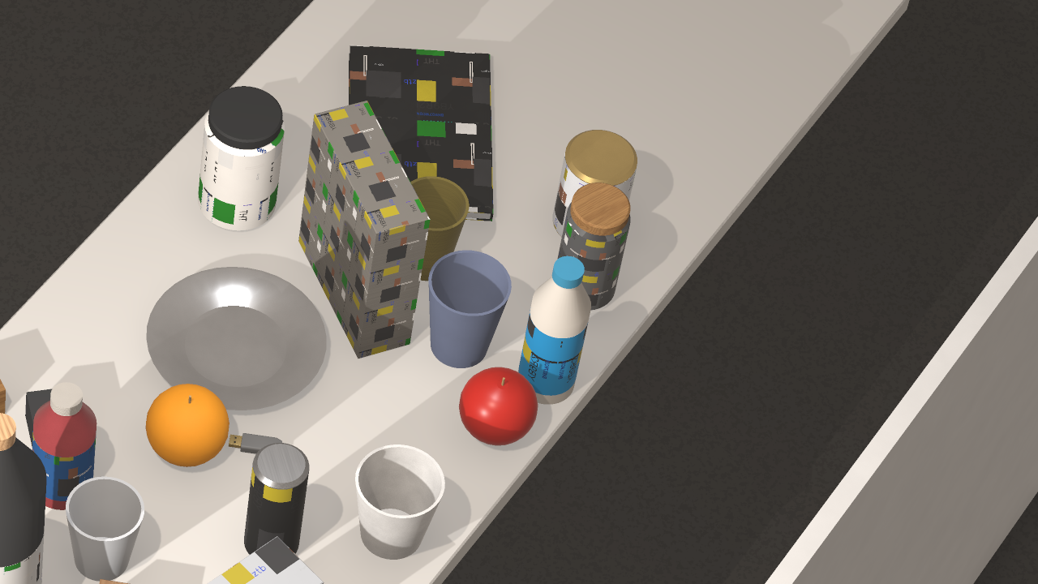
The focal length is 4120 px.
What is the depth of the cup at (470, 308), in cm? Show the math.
Physical size ≈ 11.7 cm
Endpoints: (469, 250), (472, 366)
Apparent size = √((472 − 469)² + (366 − 250)²) = 116 px
Distance = focal length × physical size ÷ apparent size = 4120 × 11.7 ÷ 116 = 415.6 cm
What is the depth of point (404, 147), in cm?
426.9
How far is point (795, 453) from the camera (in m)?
4.895
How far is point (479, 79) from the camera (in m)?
4.339
